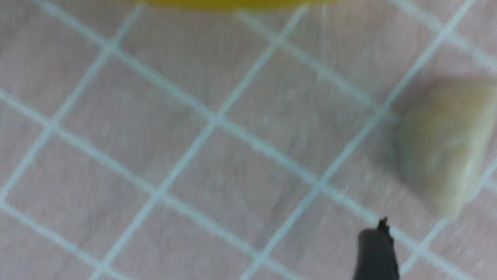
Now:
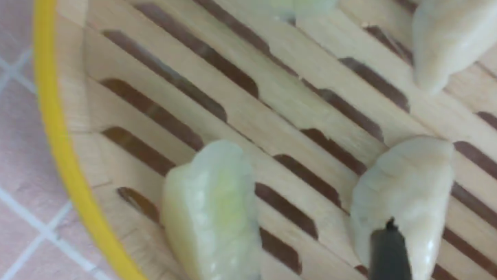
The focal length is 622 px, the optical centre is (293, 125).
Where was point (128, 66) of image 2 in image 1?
out of view
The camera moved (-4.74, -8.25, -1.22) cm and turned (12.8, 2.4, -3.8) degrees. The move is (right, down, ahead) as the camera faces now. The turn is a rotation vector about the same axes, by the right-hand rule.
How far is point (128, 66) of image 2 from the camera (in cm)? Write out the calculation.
In image 1: out of view, so can't triangulate
Depth by eye ≈ 20.3 cm
